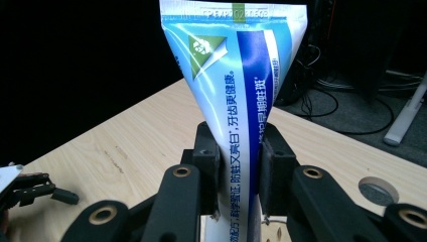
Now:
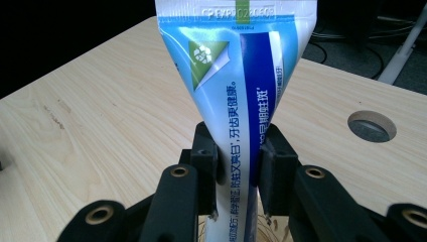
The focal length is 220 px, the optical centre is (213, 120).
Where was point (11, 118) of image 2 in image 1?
[78, 159]
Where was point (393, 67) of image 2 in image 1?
[403, 119]
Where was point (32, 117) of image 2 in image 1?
[95, 160]
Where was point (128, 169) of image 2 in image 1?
hidden
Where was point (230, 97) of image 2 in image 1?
moved
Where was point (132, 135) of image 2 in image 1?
hidden
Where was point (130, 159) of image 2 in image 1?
hidden
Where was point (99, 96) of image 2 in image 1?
[150, 145]
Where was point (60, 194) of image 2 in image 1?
hidden
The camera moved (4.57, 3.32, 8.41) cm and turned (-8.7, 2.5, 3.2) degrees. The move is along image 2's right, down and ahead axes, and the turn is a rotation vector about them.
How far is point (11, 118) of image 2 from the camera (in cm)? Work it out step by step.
Same point in image 1: (78, 159)
Lens distortion: small
With the camera's turn undone = (78, 159) rotated by (8.7, -2.5, -3.2) degrees = (69, 134)
Parallax in x = 69 - 11 = 58 px
Pixels from centre = 69 - 213 = -144 px
Depth = (focal length * move right - pixels from centre * move ahead) / parallax = (220 * 4.57 - (-144) * 8.41) / 58 = (1005.4 - (-1211.04)) / 58 = 2216.44 / 58 = 38.2 cm
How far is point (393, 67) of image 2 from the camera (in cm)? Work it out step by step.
Same point in image 1: (403, 119)
Lens distortion: small
With the camera's turn undone = (403, 119) rotated by (8.7, -2.5, -3.2) degrees = (388, 76)
Parallax in y = 76 - 67 = 9 px, too small to triangulate
Depth by eye: about 116.2 cm
